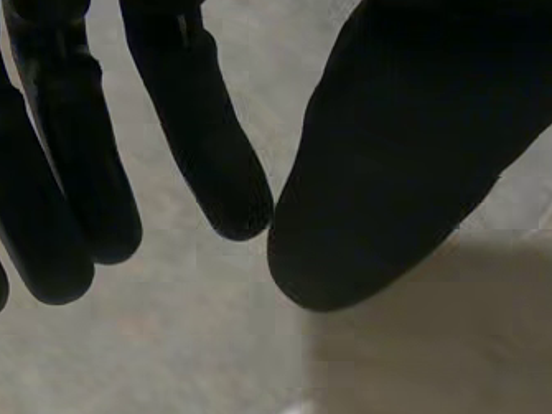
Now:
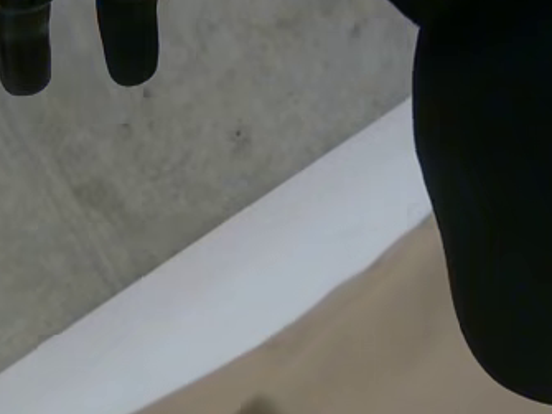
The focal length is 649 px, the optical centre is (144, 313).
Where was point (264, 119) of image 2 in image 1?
out of view
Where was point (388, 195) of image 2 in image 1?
out of view
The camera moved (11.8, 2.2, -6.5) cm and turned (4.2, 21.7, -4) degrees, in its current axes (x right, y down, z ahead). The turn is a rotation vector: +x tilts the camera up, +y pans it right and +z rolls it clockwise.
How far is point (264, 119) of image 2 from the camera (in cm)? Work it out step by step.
Match in image 1: out of view, so can't triangulate
Depth by eye ~ 75.0 cm
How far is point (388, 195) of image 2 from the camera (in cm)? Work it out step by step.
Match in image 1: out of view, so can't triangulate
Depth by eye ~ 61.5 cm
